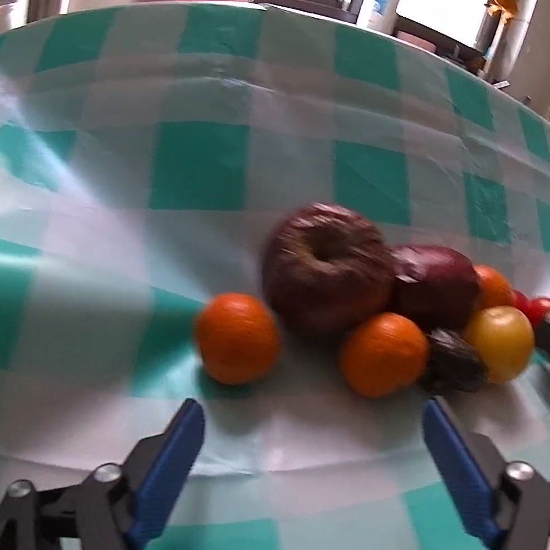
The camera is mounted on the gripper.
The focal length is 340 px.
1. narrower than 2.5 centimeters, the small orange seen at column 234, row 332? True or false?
False
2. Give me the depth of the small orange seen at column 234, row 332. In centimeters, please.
Around 13.8 centimeters
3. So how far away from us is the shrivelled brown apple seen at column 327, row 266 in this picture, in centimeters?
Around 14.8 centimeters
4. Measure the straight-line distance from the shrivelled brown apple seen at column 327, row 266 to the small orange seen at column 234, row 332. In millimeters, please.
Around 48 millimeters
